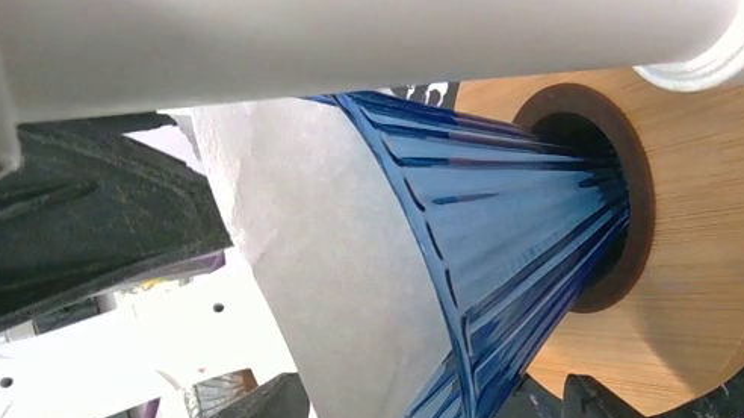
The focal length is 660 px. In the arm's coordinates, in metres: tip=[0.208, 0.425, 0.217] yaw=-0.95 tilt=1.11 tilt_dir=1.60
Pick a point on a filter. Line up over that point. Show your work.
Filter: at (513, 199)
Spot straight below the gripper: (601, 338)
Gap right in the picture ~ 0.006 m (measured parallel to the ground, though from here the point appears left of the landing spot)
Gap up in the picture ~ 0.041 m
Picture right, in the arm's axes = (cos(yaw), sin(yaw)) = (cos(-0.95), sin(-0.95)) = (0.582, -0.813)
Picture up, in the arm's axes = (-sin(yaw), cos(yaw)) = (0.813, 0.582)
Move = gap right * picture right + gap up * picture up = 0.006 * (0.582, -0.813) + 0.041 * (0.813, 0.582) = (0.037, 0.019) m
New position = tip + move = (0.208, 0.425) + (0.037, 0.019) = (0.245, 0.444) m
Length of the move = sqrt(0.037**2 + 0.019**2) = 0.042 m
Lined up to begin with (within 0.02 m)? 0.042 >= 0.02, so no
